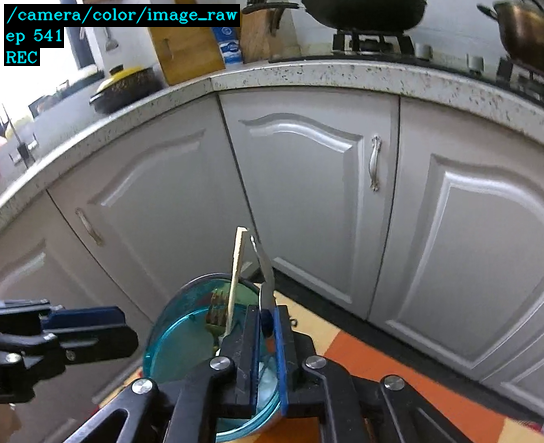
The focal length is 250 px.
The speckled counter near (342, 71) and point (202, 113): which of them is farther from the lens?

Point (202, 113), I'd say.

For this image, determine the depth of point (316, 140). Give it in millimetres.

480 millimetres from the camera.

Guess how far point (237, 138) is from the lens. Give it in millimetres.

649 millimetres.

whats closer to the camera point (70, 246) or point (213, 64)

Point (70, 246) is nearer.

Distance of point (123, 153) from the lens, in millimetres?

Roughly 465 millimetres from the viewpoint.

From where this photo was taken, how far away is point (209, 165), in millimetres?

Maybe 658 millimetres.

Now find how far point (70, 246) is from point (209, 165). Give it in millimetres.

Just about 414 millimetres.

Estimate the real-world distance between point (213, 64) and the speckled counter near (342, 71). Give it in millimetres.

652 millimetres

